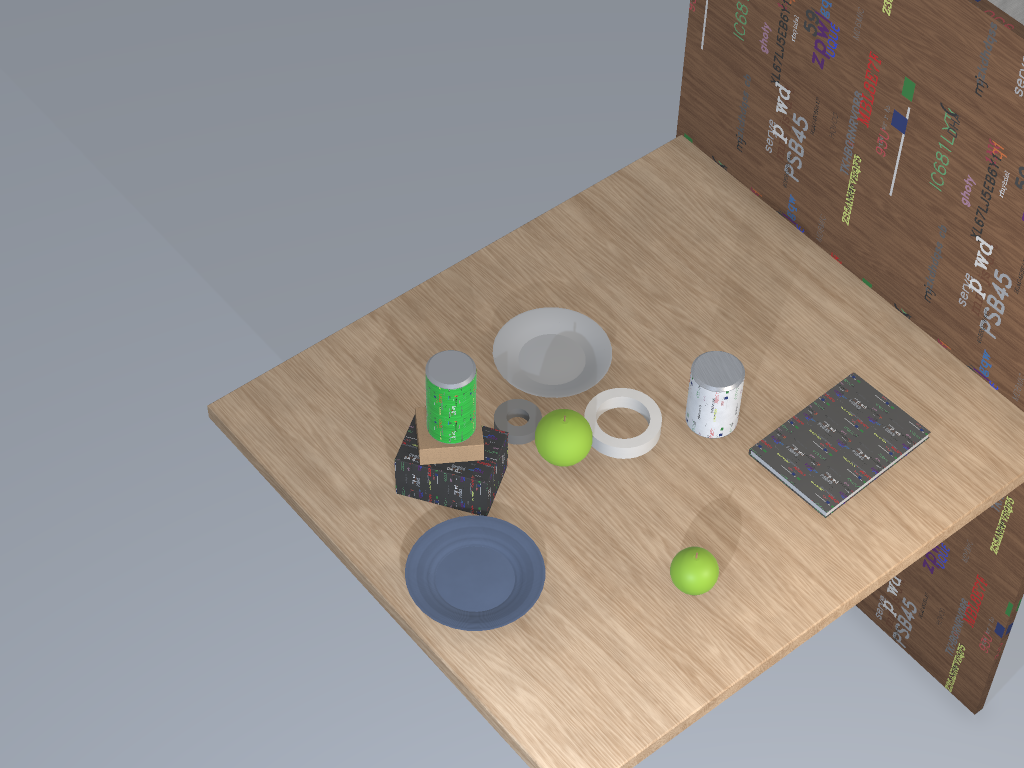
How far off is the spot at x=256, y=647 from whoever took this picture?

Around 3.54 m.

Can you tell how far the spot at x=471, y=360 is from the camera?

Around 2.72 m.

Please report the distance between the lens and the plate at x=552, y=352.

Around 3.03 m.

